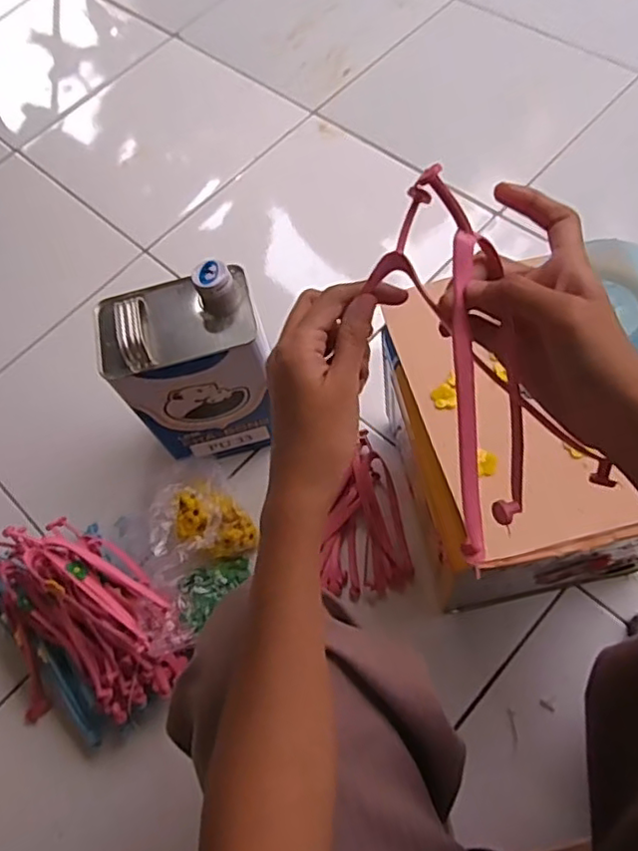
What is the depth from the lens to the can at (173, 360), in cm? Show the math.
Edge pixels: (208, 260), (208, 457)
Physical size parallel to the image plane ≈ 23.0 cm
Size in the image = 457 - 260 = 197 px
Focal length ≈ 620 px
Distance = focal length · physical size / size in the image = 620 · 23.0 / 197 = 72.4 cm
